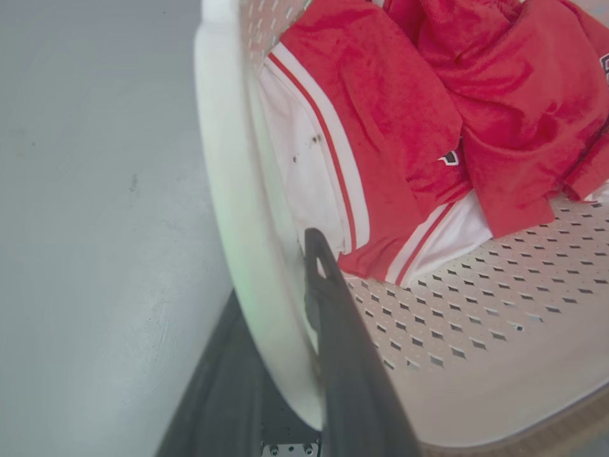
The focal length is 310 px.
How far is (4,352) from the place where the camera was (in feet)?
1.18

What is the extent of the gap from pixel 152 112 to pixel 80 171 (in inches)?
4.31

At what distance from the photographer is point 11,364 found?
1.179 ft

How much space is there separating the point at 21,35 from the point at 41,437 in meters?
0.45

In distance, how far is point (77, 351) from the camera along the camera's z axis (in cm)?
36.3

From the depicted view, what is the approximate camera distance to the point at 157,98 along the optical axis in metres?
0.36

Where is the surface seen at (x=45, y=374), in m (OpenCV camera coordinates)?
(-0.309, 0.175, 0.357)

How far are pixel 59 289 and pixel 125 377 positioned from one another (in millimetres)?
142

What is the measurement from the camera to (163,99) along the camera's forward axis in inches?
14.28

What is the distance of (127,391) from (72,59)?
37.7 cm

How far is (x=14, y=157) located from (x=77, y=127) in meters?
0.08

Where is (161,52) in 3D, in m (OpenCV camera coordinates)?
(-0.170, -0.209, 0.357)

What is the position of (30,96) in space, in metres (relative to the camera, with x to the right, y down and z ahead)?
(-0.318, -0.154, 0.338)

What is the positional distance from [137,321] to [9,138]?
0.857 ft

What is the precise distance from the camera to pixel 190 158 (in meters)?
0.38

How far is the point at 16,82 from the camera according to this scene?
1.094 ft

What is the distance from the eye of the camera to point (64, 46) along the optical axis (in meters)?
0.34

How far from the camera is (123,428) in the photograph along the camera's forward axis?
29.9 cm
